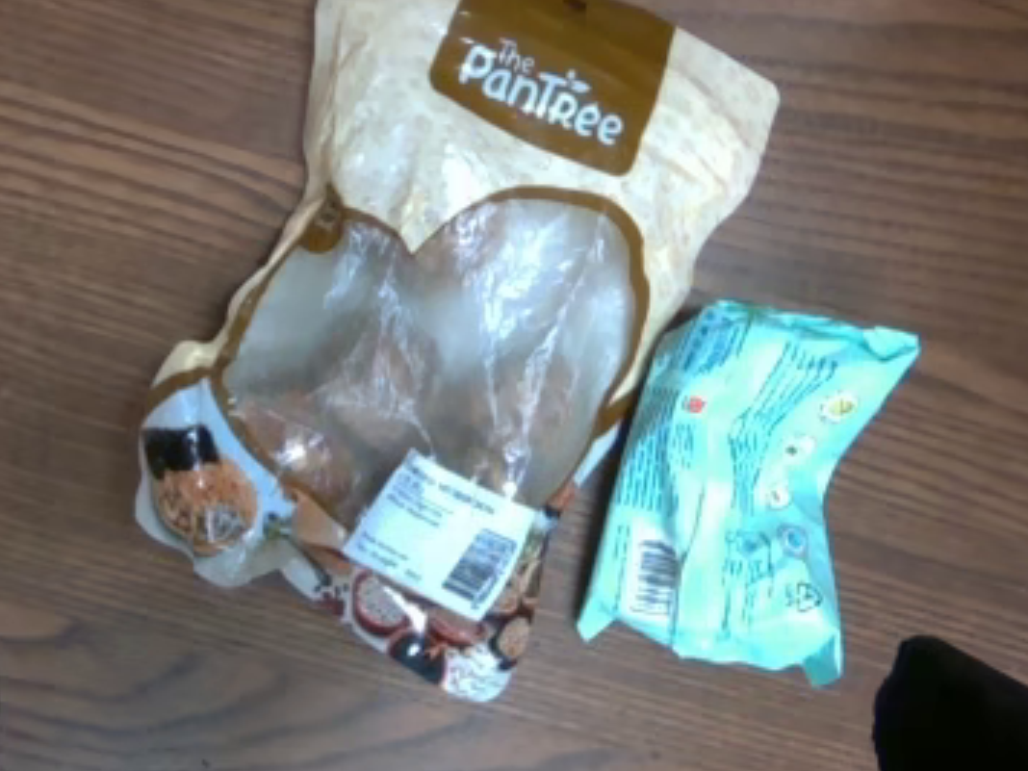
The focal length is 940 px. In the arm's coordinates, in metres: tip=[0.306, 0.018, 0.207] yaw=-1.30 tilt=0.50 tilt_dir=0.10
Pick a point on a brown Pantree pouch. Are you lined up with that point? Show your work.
Brown Pantree pouch: pixel (376, 431)
Where the gripper would land: (364, 484)
Gap right in the picture ≈ 0.003 m
Gap up in the picture ≈ 0.016 m
Picture right, in the arm's axes = (cos(yaw), sin(yaw)) = (cos(-1.30), sin(-1.30)) = (0.267, -0.964)
Picture up, in the arm's axes = (-sin(yaw), cos(yaw)) = (0.964, 0.267)
Move = gap right * picture right + gap up * picture up = 0.003 * (0.267, -0.964) + 0.016 * (0.964, 0.267) = (0.016, 0.001) m
Target = tip + move = (0.306, 0.018) + (0.016, 0.001) = (0.322, 0.019) m
Distance to move = sqrt(0.016^2 + 0.001^2) = 0.016 m
Lined up (within 0.02 m)? 0.016 < 0.02, so yes
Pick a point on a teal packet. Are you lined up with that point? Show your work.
Teal packet: pixel (775, 382)
Where the gripper would land: (364, 484)
Gap right in the picture ≈ 0.124 m
Gap up in the picture ≈ 0.032 m
Picture right, in the arm's axes = (cos(yaw), sin(yaw)) = (cos(-1.30), sin(-1.30)) = (0.267, -0.964)
Picture up, in the arm's axes = (-sin(yaw), cos(yaw)) = (0.964, 0.267)
Move = gap right * picture right + gap up * picture up = 0.124 * (0.267, -0.964) + 0.032 * (0.964, 0.267) = (0.064, -0.111) m
Target = tip + move = (0.306, 0.018) + (0.064, -0.111) = (0.370, -0.093) m
Distance to move = sqrt(0.064^2 + (-0.111)^2) = 0.128 m
Lined up (within 0.02 m)? 0.128 >= 0.02, so no
